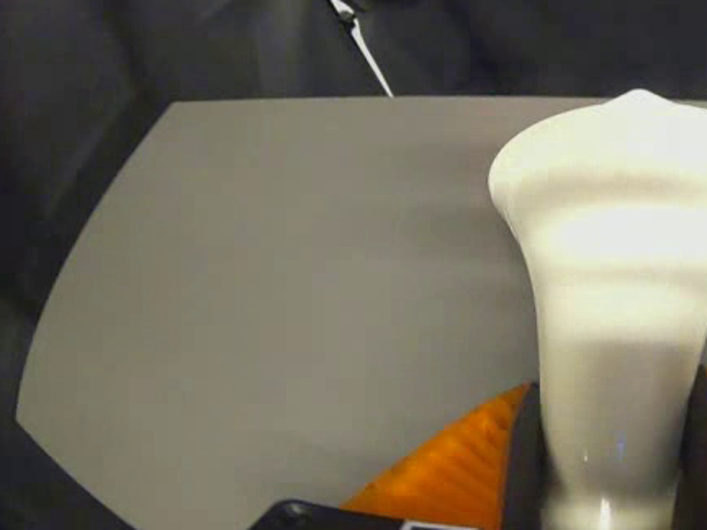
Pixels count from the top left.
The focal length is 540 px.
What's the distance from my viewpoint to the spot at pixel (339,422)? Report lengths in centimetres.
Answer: About 20.2 centimetres.
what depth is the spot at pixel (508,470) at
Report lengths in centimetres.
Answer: About 10.6 centimetres.
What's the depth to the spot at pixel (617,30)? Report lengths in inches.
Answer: About 23.8 inches.
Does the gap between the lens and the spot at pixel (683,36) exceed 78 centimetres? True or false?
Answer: False.
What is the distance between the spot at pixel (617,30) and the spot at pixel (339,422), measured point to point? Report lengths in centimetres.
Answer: About 69.5 centimetres.
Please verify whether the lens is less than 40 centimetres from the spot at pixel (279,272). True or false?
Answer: True.
